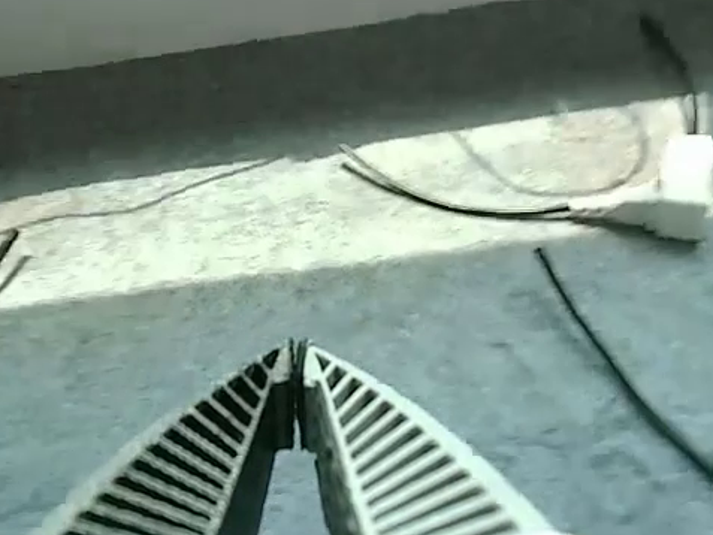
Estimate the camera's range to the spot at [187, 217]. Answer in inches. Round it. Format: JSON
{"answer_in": 14}

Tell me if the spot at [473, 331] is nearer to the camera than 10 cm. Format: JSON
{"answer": false}

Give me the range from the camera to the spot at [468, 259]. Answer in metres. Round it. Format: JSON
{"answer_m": 0.33}

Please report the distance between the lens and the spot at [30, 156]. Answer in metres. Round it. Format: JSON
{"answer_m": 0.39}

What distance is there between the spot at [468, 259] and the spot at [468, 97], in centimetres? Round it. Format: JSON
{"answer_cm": 12}

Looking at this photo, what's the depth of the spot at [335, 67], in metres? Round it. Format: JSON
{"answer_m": 0.42}

